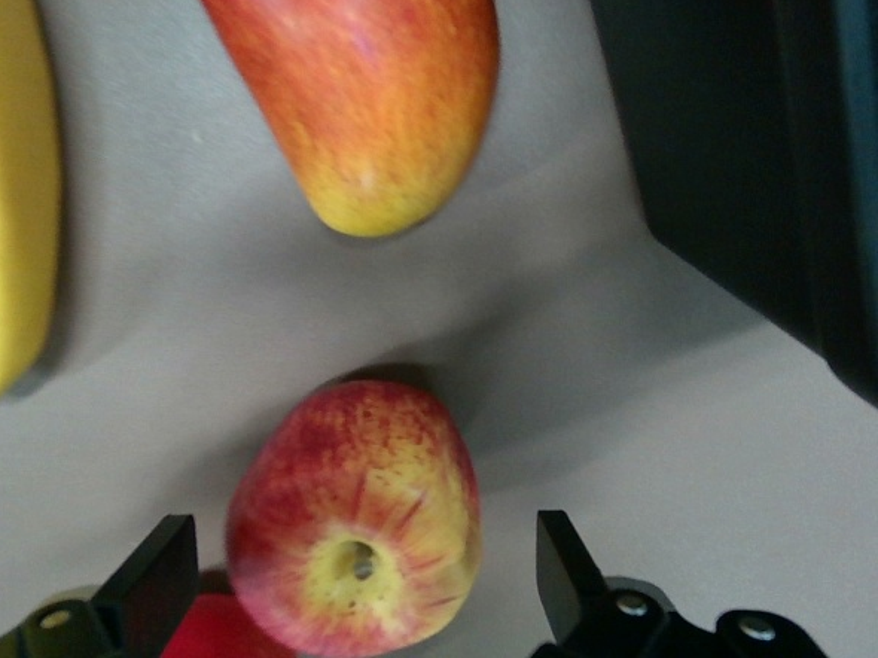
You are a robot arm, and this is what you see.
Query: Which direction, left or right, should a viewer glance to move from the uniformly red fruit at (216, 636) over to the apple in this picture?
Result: Right
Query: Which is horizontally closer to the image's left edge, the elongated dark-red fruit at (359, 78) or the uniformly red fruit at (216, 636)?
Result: The uniformly red fruit
